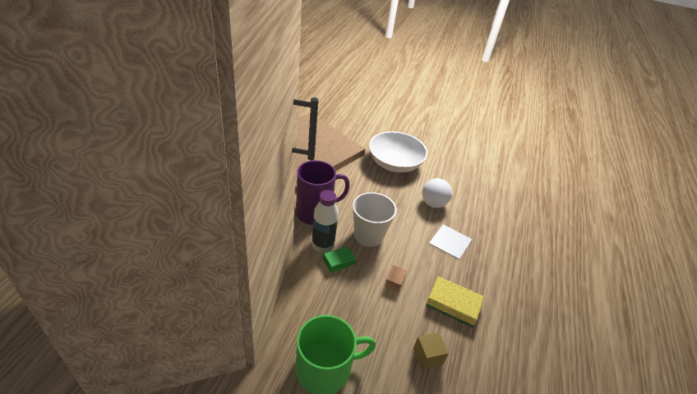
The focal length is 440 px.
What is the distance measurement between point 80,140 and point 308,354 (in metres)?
0.494

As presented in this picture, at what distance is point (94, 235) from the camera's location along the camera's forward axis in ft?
1.405

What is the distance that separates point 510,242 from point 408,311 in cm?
30.9

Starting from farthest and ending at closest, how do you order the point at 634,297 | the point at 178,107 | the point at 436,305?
the point at 634,297 > the point at 436,305 > the point at 178,107

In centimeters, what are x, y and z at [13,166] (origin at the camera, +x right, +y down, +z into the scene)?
(-26.9, -2.5, 35.6)

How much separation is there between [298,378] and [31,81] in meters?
0.539

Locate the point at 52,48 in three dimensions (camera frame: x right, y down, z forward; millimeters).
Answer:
(-206, -104, 309)

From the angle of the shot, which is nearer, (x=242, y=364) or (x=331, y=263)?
(x=242, y=364)

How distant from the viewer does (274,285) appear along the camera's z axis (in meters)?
0.753

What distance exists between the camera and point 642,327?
2.738ft

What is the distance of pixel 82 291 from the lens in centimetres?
47.3

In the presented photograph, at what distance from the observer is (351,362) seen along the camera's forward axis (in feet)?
2.149

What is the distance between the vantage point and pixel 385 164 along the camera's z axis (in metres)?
1.056

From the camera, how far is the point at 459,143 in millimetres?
1229

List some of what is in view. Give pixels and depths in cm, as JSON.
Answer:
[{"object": "mug", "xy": [327, 350], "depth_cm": 72.8}, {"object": "sponge", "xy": [455, 301], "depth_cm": 80.3}, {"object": "ball", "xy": [436, 193], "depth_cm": 97.6}, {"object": "block", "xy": [430, 350], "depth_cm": 71.0}]

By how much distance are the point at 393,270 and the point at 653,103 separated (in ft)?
4.237

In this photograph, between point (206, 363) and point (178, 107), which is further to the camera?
point (206, 363)

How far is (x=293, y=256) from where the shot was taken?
87.1 centimetres
